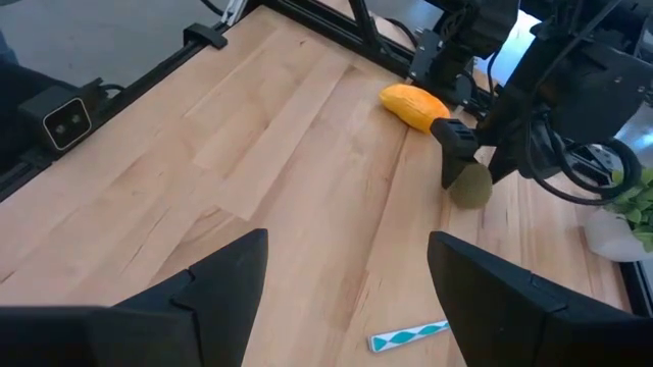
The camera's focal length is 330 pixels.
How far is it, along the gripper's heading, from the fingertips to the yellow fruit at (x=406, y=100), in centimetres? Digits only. 43.0
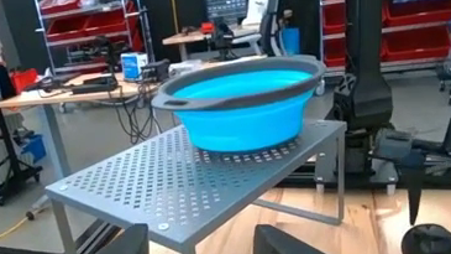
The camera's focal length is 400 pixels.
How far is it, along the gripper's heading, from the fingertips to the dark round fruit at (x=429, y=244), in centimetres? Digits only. 30.1
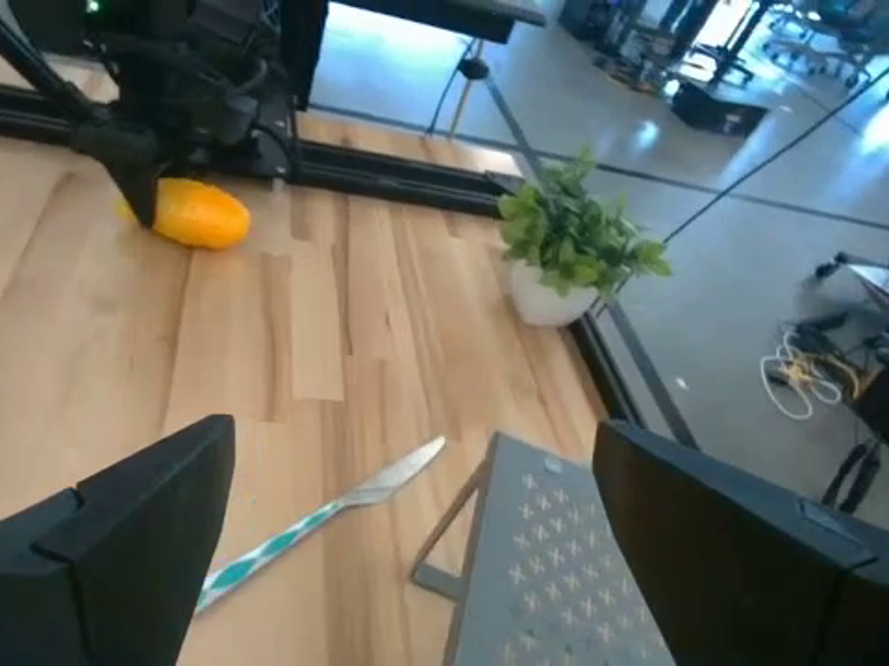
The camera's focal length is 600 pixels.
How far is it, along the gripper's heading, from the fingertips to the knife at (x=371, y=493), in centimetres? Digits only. 26.8
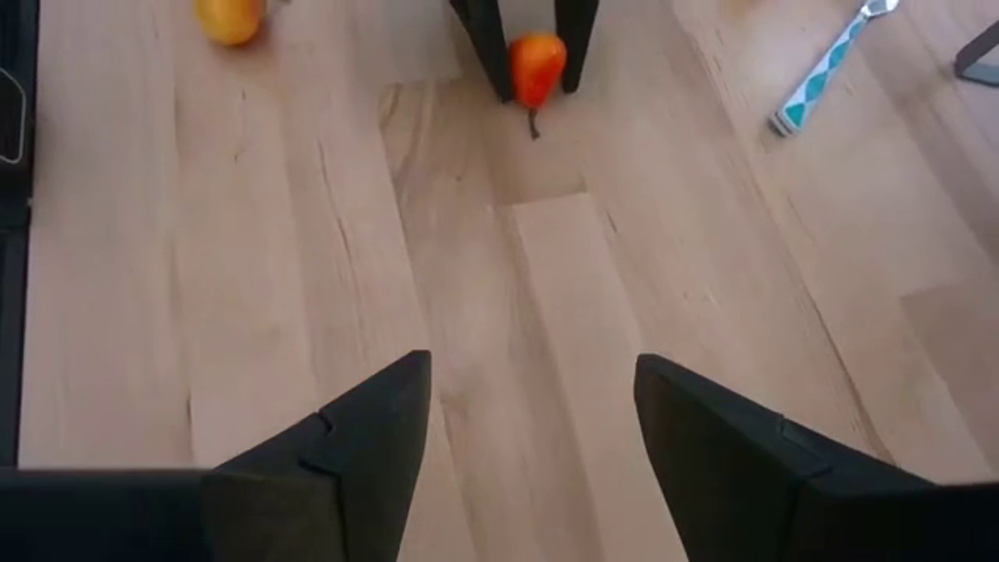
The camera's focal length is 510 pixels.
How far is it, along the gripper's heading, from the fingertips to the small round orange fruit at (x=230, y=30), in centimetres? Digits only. 17.0
